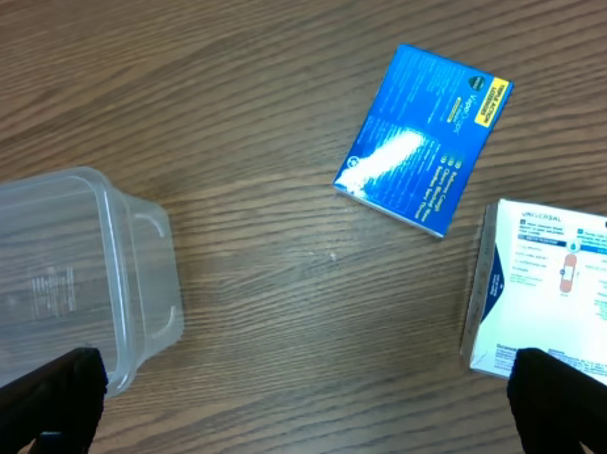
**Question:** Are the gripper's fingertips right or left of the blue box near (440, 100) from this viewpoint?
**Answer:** Left

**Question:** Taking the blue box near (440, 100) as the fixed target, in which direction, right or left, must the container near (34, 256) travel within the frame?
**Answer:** Right

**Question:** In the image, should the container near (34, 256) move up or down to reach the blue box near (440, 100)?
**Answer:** Up

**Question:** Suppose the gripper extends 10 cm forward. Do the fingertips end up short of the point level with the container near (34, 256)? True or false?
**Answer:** True

